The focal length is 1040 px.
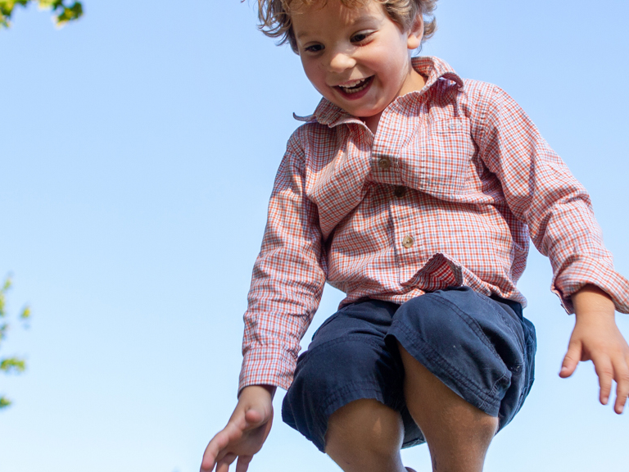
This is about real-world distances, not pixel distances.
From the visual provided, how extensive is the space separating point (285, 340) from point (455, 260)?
0.52m

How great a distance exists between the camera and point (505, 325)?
8.13 ft

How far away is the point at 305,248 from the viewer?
2909 millimetres

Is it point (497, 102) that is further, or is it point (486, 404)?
point (497, 102)

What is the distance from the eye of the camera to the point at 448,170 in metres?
2.73

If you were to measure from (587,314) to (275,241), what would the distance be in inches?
37.3

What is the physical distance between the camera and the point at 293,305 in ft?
9.38

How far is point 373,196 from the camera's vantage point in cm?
280

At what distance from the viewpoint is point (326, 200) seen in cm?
286

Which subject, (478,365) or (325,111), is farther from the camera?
(325,111)

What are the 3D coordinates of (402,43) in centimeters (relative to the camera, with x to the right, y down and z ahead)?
(25, -53, 287)

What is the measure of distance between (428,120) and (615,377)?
0.93m

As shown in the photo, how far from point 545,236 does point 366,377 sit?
60cm

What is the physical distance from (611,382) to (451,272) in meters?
0.56

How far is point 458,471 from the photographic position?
2515 mm

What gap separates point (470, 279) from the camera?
2.61 metres

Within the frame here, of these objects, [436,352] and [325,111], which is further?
[325,111]

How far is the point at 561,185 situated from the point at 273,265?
82 cm

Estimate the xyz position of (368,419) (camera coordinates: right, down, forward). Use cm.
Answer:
(14, 45, 252)

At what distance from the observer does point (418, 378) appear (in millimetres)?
2405

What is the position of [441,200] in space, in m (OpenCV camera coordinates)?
(0.34, -0.09, 2.72)
